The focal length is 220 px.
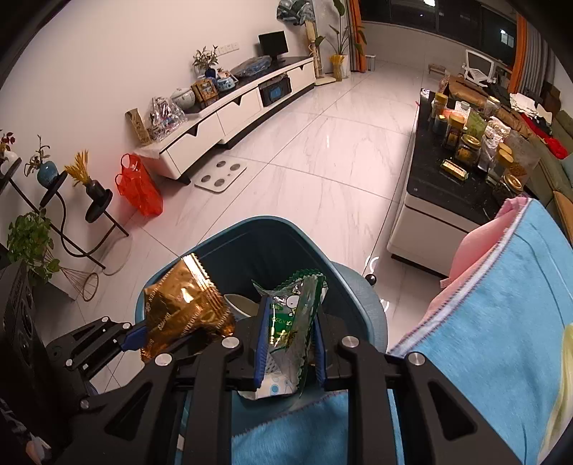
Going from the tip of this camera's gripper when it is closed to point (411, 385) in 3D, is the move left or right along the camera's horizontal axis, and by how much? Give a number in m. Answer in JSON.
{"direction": "right", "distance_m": 0.039}

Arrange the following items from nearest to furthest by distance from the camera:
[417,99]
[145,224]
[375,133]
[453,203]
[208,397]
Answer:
1. [208,397]
2. [453,203]
3. [145,224]
4. [375,133]
5. [417,99]

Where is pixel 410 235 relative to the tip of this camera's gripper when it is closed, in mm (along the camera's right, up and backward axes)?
(414, 84, -535)

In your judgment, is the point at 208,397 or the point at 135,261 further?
the point at 135,261

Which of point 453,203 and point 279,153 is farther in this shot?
point 279,153

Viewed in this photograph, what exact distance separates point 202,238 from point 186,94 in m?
1.007

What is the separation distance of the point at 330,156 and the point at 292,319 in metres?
1.346

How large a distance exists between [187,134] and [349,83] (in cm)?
210.9

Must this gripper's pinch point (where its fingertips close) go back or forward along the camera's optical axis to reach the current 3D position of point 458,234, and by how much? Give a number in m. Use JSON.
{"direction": "forward", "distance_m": 0.397}

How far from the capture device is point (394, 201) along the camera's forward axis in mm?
1018

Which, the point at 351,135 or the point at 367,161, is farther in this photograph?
the point at 351,135

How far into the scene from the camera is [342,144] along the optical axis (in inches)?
52.43

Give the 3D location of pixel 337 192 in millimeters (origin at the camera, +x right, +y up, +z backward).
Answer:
(255, 294, -1100)

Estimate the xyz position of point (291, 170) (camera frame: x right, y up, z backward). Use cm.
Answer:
(1.7, 46.1, -124.0)

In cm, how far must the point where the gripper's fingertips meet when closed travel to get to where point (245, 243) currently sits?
13.0

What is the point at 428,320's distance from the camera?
0.108 metres

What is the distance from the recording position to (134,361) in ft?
2.463

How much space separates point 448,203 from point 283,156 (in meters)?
1.068

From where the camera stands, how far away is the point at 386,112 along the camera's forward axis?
1550 mm

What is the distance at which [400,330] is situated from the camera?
697 millimetres

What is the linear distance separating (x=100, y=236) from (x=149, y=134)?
75.3 cm

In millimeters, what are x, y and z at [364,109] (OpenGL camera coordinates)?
(681, 1262, -1608)

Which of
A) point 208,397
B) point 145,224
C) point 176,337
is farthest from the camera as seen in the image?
point 145,224

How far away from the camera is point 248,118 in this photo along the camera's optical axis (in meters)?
1.454

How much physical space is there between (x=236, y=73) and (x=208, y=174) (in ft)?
3.176

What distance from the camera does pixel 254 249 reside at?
0.818 ft

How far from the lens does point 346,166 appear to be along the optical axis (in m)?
1.205
